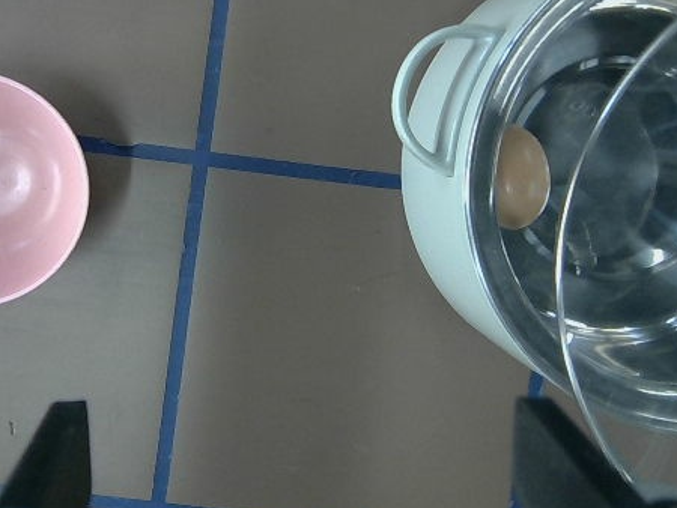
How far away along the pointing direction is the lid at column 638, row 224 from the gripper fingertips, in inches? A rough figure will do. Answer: about 10in
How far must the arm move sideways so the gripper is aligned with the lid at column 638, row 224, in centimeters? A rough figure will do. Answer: right: 23cm
